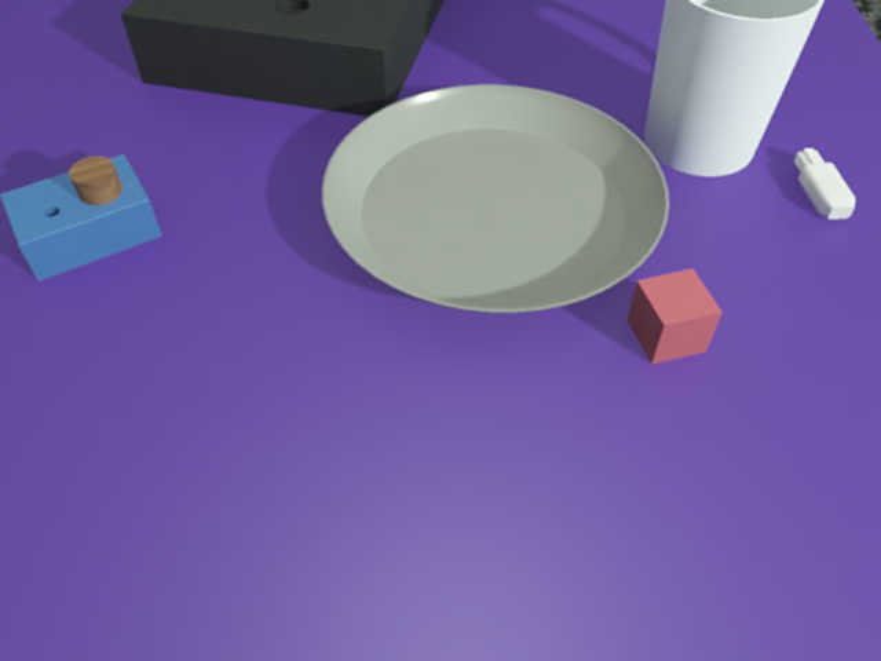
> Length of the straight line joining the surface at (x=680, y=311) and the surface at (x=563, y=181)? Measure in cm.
13.0 cm
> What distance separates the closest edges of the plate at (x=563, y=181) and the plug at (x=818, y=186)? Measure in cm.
9.2 cm
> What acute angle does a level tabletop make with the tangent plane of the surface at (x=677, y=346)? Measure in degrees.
90 deg
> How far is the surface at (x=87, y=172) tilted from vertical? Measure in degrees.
90 deg
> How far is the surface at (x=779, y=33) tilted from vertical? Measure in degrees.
3 deg
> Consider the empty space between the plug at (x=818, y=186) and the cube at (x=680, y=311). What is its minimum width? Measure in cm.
11.6 cm
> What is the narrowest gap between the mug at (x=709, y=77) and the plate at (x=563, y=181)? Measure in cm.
2.0 cm
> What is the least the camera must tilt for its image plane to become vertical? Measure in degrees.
50 deg
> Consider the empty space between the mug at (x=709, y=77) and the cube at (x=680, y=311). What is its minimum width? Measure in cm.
10.9 cm
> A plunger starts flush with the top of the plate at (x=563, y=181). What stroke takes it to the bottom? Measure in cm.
1.9 cm
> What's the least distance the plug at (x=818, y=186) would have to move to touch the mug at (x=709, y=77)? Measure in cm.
2.3 cm
